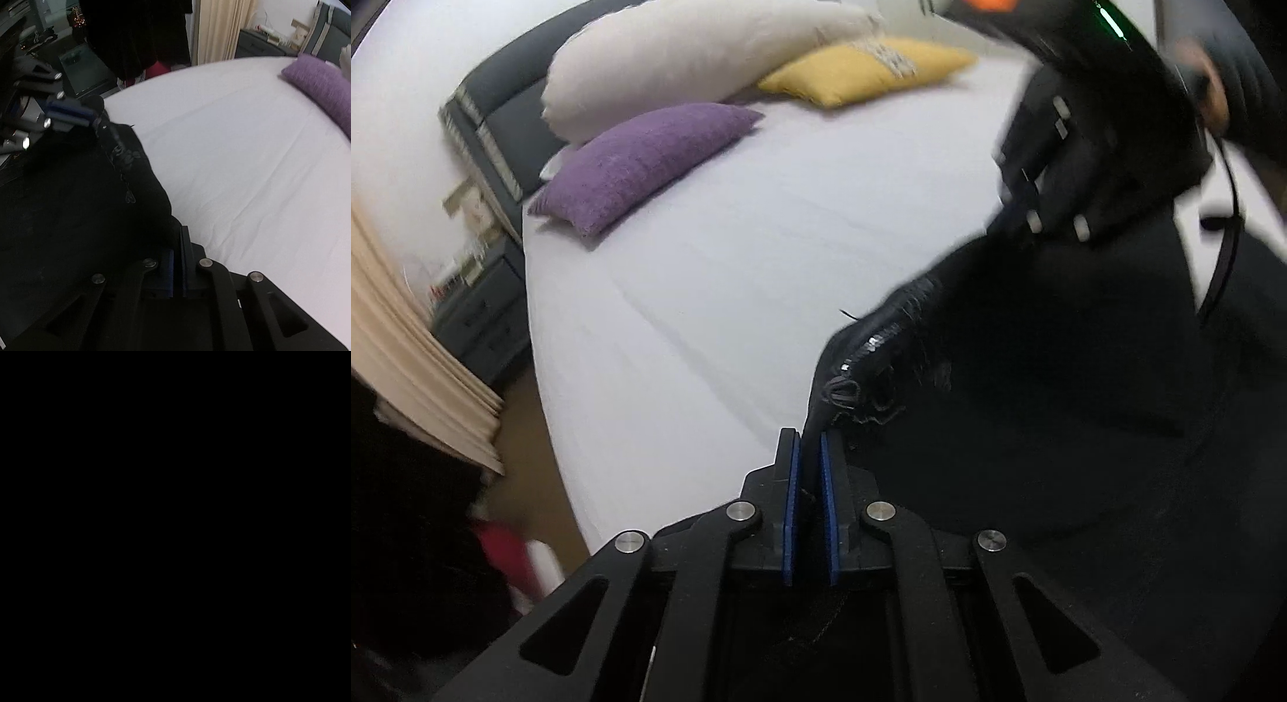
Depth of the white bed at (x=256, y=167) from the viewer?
approximately 225 mm
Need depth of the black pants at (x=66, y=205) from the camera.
approximately 176 mm
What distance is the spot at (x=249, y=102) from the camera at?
approximately 293 mm
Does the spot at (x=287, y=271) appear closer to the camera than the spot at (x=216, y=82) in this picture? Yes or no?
yes
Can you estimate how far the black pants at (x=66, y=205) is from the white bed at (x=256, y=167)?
approximately 264 mm
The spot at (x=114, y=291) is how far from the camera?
approximately 58 mm
